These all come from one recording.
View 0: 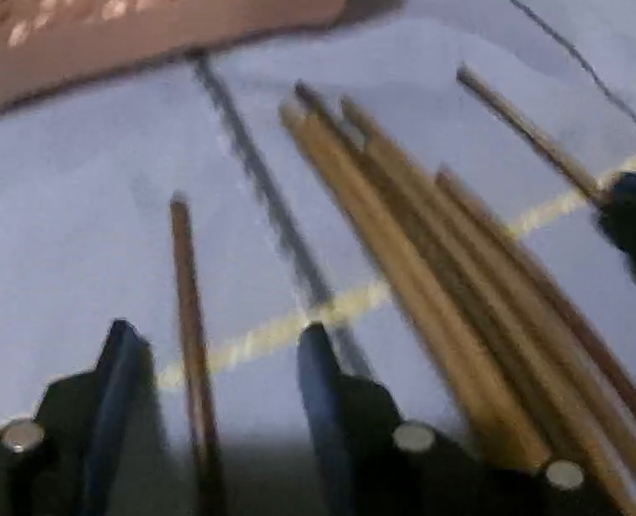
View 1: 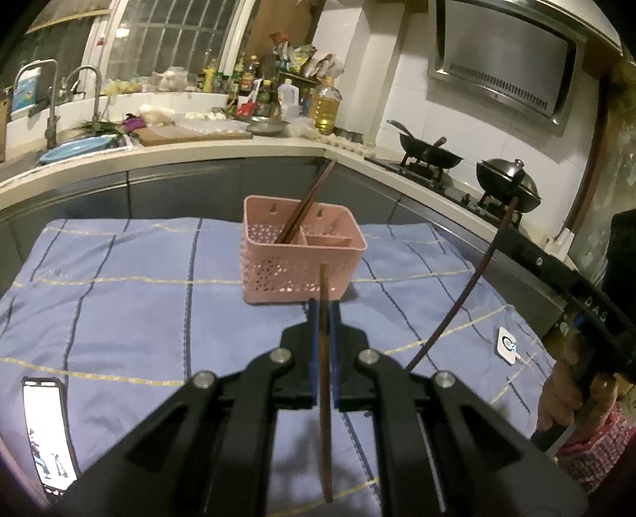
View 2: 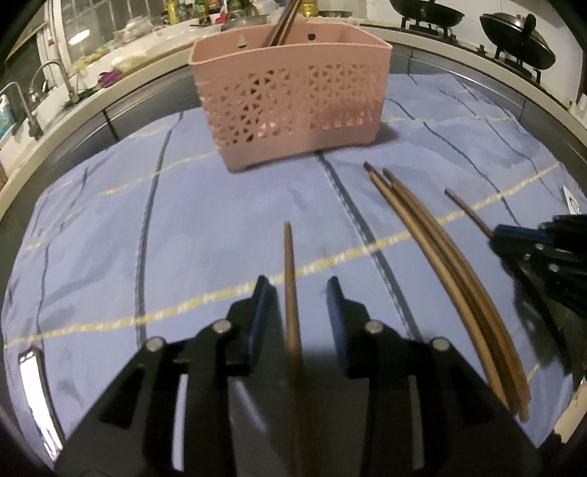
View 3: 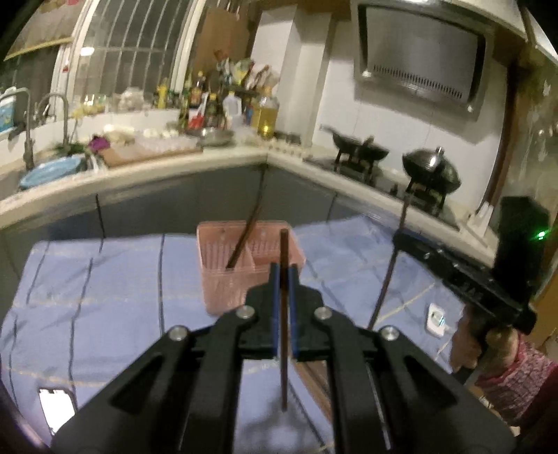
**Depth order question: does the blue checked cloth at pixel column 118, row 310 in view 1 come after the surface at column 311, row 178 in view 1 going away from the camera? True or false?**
false

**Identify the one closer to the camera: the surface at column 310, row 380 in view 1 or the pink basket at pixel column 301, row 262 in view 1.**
the surface at column 310, row 380 in view 1

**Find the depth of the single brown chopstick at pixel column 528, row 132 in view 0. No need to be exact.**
roughly 7 inches

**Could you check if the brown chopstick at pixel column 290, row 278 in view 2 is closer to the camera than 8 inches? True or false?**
true

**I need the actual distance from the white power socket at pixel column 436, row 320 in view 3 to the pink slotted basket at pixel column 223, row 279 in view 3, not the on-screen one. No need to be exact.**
roughly 19 inches

